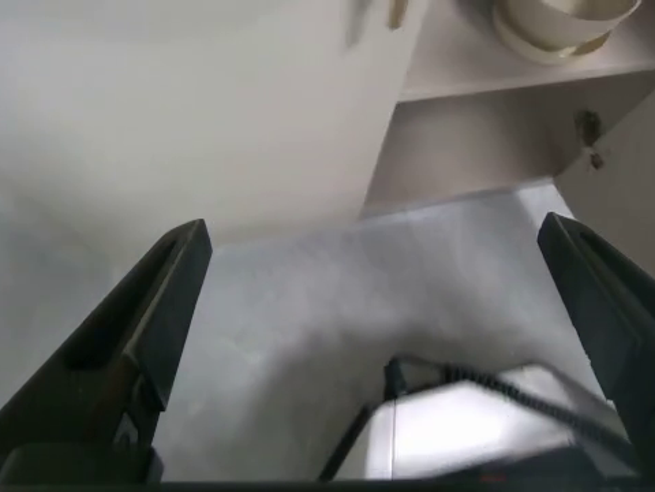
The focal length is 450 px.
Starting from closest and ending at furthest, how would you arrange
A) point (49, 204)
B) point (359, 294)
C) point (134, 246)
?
1. point (49, 204)
2. point (134, 246)
3. point (359, 294)

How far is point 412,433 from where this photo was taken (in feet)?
1.69

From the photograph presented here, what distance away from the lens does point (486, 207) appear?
2.982 ft

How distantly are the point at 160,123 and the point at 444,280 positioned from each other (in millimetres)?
609

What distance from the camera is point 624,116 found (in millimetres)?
602

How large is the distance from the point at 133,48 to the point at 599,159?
2.138 ft

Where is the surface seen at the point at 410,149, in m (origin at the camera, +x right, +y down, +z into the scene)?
(0.141, -0.164, 0.756)

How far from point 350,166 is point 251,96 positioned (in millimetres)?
197

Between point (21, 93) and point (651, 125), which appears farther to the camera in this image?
point (651, 125)

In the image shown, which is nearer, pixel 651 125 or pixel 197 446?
pixel 651 125

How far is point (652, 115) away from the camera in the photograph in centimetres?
55.6

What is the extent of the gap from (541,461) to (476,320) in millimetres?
331

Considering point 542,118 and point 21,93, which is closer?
point 21,93

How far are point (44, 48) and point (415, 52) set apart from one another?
34.2 cm

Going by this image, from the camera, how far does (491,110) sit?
791 millimetres

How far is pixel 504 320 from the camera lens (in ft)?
2.73

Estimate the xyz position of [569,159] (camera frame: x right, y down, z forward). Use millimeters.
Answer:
(410, -147, 736)

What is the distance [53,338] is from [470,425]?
0.52 m

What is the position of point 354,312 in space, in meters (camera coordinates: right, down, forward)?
(0.049, 0.122, 0.813)

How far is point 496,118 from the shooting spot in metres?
0.79

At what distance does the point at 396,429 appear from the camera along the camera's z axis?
1.689 feet

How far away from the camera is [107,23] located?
0.29 m

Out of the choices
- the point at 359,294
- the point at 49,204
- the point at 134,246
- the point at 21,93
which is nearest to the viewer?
the point at 21,93
